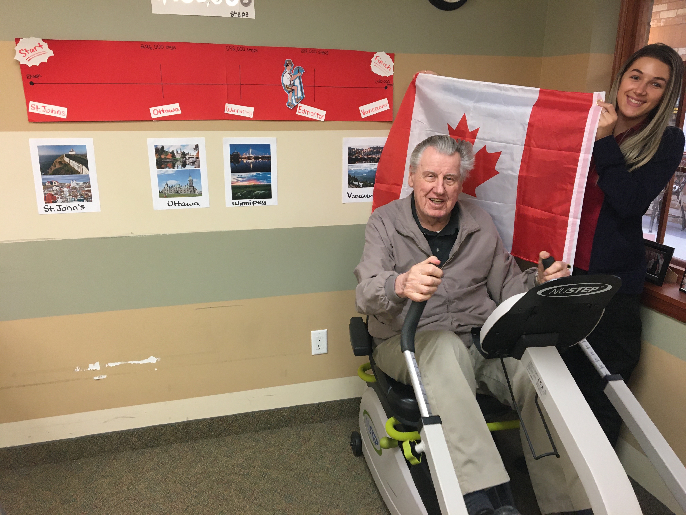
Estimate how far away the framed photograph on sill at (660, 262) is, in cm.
187.3
